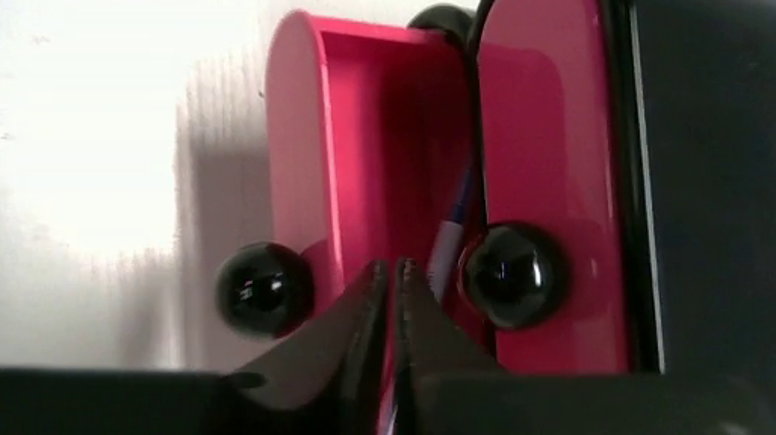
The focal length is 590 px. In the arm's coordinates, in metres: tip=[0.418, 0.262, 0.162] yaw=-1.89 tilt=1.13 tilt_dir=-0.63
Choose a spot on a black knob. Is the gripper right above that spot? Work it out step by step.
Black knob: pixel (266, 290)
Where the gripper would land: (319, 277)
Gap right in the image ≈ -0.016 m
Gap up in the image ≈ -0.004 m
Image right, in the arm's axes = (cos(yaw), sin(yaw)) = (cos(-1.89), sin(-1.89)) = (-0.314, -0.949)
Image up, in the arm's axes = (-sin(yaw), cos(yaw)) = (0.949, -0.314)
Move = gap right × image right + gap up × image up = -0.016 × (-0.314, -0.949) + (-0.004) × (0.949, -0.314) = (0.001, 0.016) m
Goal = tip + move = (0.418, 0.262) + (0.001, 0.016) = (0.419, 0.278) m
Length of the move = √(0.001² + 0.016²) = 0.016 m
Lined up (within 0.02 m)? 0.016 < 0.02, so yes
